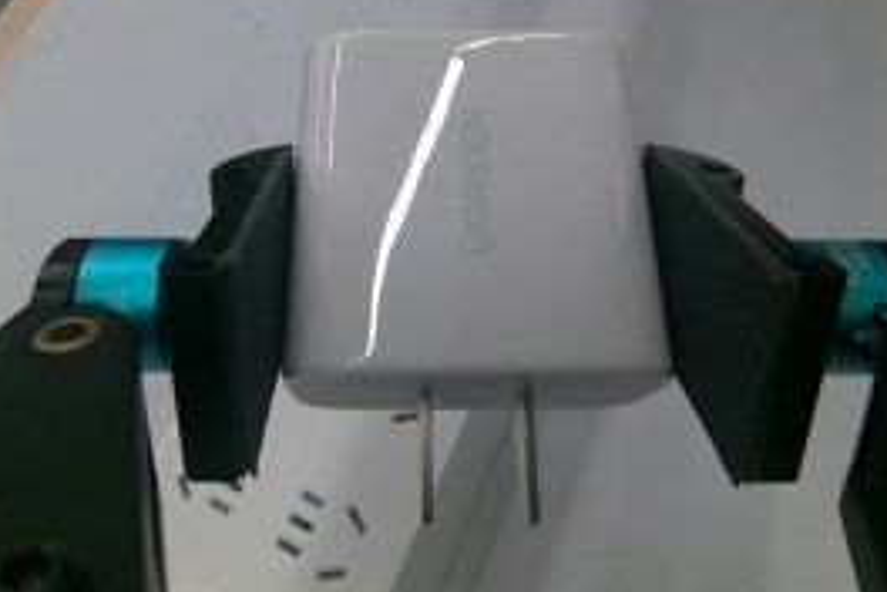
Prompt: After rotating the image 180 degrees, would the white power strip be shown higher than the white UGREEN charger?
Response: Yes.

Prompt: Is it correct to say that the white UGREEN charger sits nearer to the camera than the white power strip?
Response: Yes.

Prompt: Starting at the white power strip and applying the offset to the white UGREEN charger twice, on which side of the white UGREEN charger do you land, right or left?
Response: Right.

Prompt: Cutting away the image from the top down, is the white UGREEN charger gone before the white power strip?
Response: Yes.

Prompt: Would the camera flash's light be stronger by the time it reached the white power strip than at the white UGREEN charger?
Response: No.

Prompt: From this camera angle, which side of the white power strip should you avoid searching to find the white UGREEN charger: left or right?
Response: Left.

